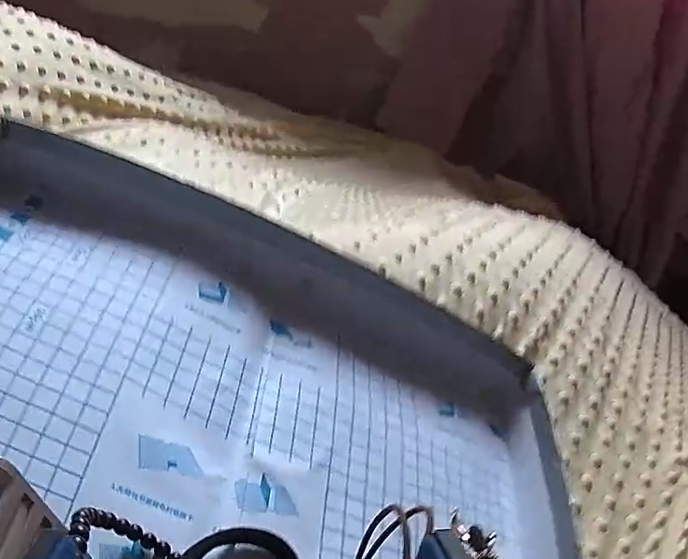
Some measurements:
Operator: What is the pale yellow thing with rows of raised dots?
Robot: It is a soft, bumpy-textured fabric, like a blanket or cover.
Operator: Which is closer to where the photo was taken from, the surface at [364, 124] or the tray seen at [69, 172]? Answer in a sentence.
Robot: Of the surface at [364, 124] and the tray seen at [69, 172], the lower depth value goes to the tray seen at [69, 172].
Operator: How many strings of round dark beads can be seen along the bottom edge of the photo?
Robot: There is one string of dark beads.
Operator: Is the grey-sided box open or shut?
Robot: The box is open, with its inside in view.
